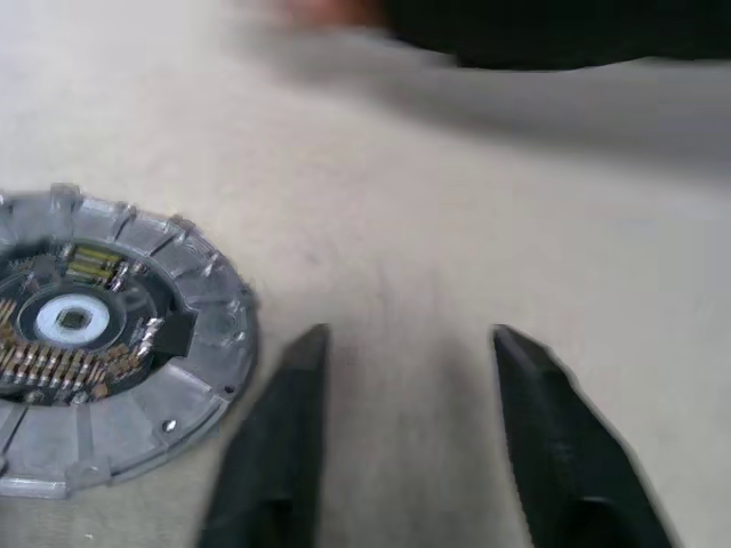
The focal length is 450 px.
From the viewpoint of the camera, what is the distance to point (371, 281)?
0.515 feet

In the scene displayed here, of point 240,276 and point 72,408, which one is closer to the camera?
point 72,408

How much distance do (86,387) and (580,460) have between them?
0.324ft

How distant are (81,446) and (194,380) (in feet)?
0.09

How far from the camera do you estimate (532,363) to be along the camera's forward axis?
8.3 centimetres

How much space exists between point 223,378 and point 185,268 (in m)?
0.04

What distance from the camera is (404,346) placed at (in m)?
0.14

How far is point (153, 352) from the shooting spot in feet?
0.37

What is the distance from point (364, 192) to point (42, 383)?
12.8cm

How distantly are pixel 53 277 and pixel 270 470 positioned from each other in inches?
3.50

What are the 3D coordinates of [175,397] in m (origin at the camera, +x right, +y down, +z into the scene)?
(-0.042, 0.028, 0.104)

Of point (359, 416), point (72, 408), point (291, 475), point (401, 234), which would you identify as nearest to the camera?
point (291, 475)

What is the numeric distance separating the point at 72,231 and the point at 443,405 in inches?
4.54

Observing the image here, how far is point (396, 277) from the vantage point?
6.32 inches

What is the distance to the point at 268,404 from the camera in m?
0.07

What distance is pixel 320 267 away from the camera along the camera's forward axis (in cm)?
15.5

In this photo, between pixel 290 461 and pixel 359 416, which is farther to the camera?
pixel 359 416

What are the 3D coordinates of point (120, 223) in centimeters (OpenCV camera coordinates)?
(-7.0, -1.5, 13.2)

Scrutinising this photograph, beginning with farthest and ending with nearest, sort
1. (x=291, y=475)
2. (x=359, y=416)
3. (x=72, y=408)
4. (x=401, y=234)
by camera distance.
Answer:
(x=401, y=234)
(x=359, y=416)
(x=72, y=408)
(x=291, y=475)

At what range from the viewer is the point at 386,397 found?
0.13 metres

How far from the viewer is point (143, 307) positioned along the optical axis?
120 millimetres

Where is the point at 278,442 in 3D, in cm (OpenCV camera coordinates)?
(-1.2, 2.4, 6.6)

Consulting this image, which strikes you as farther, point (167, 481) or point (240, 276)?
point (240, 276)
